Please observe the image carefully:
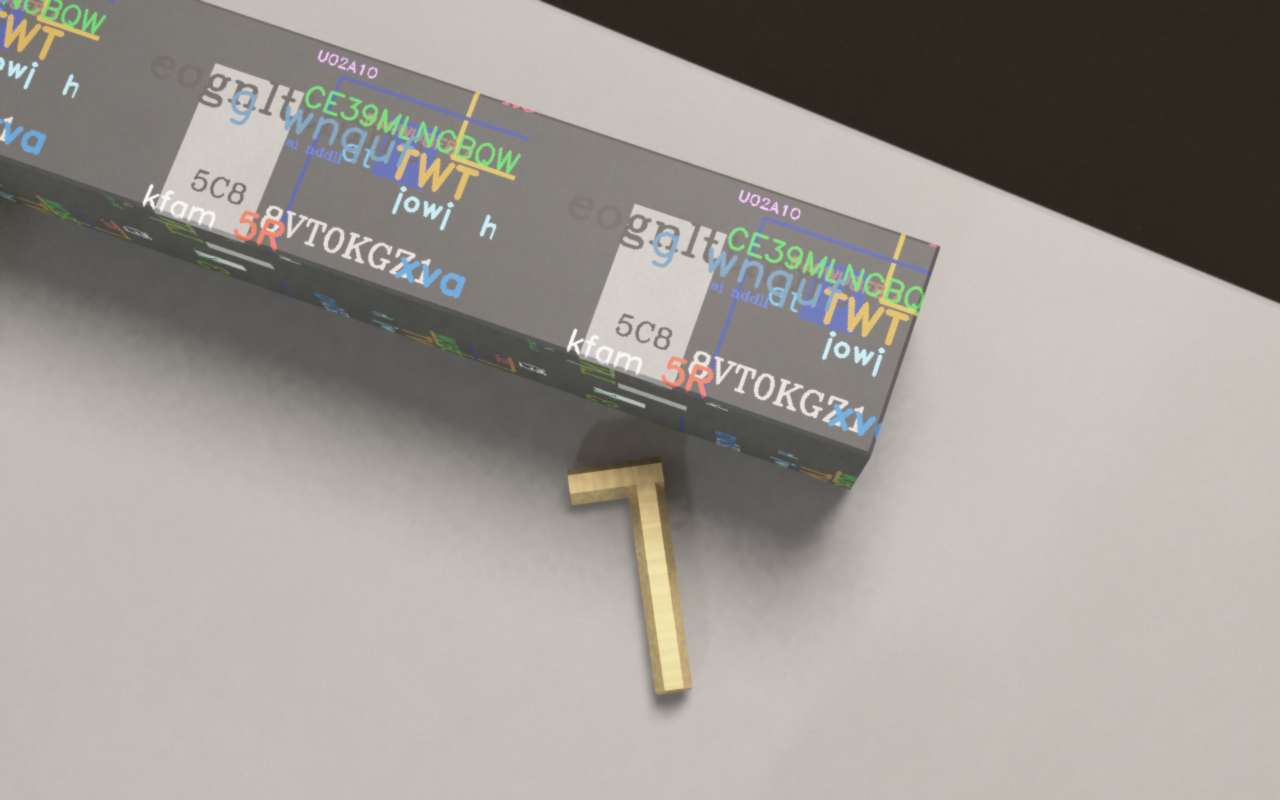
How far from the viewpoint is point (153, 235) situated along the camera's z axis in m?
0.389

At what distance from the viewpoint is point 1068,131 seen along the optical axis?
1068 millimetres

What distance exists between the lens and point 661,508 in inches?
15.27

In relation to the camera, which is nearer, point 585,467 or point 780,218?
point 780,218

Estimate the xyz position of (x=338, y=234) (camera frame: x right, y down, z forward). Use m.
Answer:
(-0.057, -0.032, 0.364)

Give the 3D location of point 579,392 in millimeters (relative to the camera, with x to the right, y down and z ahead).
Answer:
(-12, -2, 393)

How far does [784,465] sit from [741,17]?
75.7 centimetres

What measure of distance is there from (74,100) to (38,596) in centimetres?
10.1

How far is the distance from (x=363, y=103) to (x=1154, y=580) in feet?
0.607

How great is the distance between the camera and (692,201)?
0.365 metres

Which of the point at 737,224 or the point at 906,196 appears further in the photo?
the point at 906,196

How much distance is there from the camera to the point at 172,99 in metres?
0.370

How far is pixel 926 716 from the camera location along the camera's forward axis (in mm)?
384

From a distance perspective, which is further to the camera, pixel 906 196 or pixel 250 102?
pixel 906 196

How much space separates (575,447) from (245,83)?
98 millimetres

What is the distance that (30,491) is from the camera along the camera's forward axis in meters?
0.396

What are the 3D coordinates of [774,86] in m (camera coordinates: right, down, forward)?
(0.084, -0.195, 1.191)

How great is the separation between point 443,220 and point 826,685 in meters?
0.120

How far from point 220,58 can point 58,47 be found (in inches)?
1.25

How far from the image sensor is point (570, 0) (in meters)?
1.199

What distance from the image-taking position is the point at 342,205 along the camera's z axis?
14.39 inches
